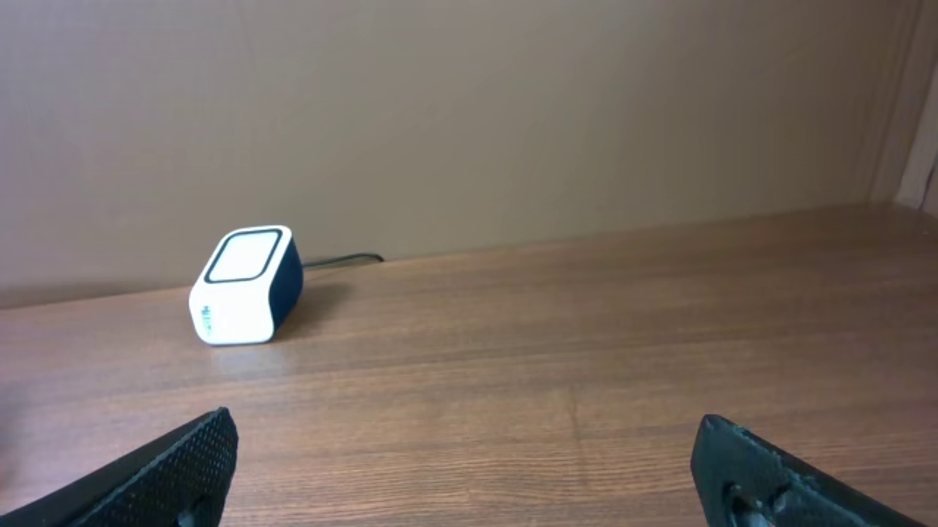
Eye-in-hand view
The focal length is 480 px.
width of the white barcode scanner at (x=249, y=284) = 11.3 centimetres
